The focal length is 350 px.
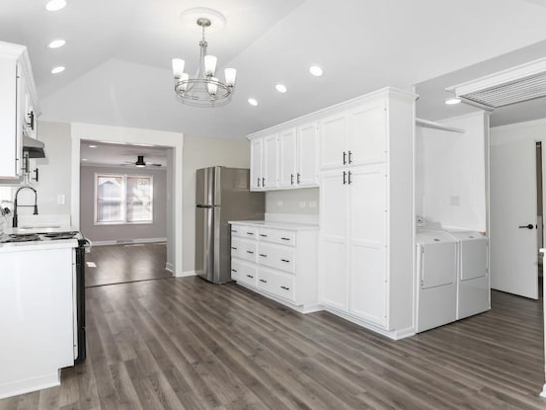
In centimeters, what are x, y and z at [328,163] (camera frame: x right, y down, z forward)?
(61, -46, 391)

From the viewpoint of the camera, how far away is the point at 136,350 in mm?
2919

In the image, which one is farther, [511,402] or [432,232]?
[432,232]

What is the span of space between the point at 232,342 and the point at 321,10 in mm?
3062

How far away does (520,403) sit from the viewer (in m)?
2.23

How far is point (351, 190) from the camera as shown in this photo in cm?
359

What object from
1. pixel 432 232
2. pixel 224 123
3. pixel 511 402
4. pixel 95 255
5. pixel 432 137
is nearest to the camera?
pixel 511 402

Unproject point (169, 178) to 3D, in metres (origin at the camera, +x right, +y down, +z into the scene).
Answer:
(-1.84, -0.47, 6.21)

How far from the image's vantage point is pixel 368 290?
3.40 meters

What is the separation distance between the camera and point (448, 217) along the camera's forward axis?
4661mm

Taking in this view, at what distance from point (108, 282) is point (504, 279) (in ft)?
19.0

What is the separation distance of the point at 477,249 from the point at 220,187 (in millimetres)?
3439

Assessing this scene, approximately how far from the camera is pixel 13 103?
7.51 ft

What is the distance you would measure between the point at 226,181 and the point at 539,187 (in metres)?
4.85

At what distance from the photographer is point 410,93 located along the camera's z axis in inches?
131

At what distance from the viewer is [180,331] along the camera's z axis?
3.36 m

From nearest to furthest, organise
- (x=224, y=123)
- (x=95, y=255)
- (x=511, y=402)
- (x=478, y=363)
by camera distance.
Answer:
(x=511, y=402), (x=478, y=363), (x=224, y=123), (x=95, y=255)

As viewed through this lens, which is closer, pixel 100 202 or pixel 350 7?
pixel 350 7

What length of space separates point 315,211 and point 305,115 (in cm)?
129

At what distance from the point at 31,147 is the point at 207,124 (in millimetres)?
3188

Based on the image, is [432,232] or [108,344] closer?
[108,344]

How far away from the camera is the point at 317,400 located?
221 centimetres

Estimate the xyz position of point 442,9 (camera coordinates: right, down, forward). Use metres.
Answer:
(1.29, -1.48, 2.71)
